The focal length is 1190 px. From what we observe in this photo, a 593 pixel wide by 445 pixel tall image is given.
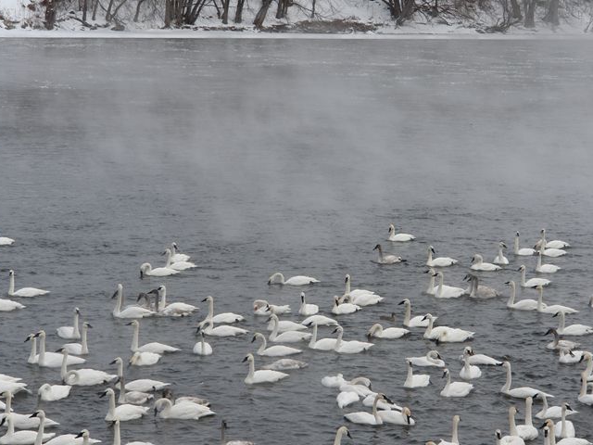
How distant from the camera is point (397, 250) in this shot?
34.4 metres

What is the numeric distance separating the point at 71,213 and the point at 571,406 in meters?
20.5

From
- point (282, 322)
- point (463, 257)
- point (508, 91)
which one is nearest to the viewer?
point (282, 322)

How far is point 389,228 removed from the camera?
1419 inches

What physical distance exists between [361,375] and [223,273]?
8415 millimetres

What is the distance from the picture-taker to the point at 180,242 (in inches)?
1383

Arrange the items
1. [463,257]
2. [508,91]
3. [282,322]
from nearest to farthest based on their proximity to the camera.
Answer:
1. [282,322]
2. [463,257]
3. [508,91]

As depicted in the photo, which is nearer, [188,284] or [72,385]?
[72,385]

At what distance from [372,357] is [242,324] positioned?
3534 mm

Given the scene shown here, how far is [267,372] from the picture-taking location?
79.2 feet

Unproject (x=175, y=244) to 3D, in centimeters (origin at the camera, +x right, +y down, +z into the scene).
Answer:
(-341, 61, 3353)

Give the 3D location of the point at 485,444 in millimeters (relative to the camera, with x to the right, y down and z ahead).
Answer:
(3398, 3979, 21287)

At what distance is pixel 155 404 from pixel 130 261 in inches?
429

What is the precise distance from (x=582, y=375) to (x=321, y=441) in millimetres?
5571

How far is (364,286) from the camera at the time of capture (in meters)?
30.8

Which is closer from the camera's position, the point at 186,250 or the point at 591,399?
the point at 591,399

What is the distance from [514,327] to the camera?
27.7 m

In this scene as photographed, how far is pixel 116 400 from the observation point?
22778mm

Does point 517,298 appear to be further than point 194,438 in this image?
Yes

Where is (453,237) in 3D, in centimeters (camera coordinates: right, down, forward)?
(477, 46, 3606)

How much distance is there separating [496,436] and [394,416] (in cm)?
209

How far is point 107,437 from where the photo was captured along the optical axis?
21.4m

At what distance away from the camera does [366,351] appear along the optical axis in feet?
85.0
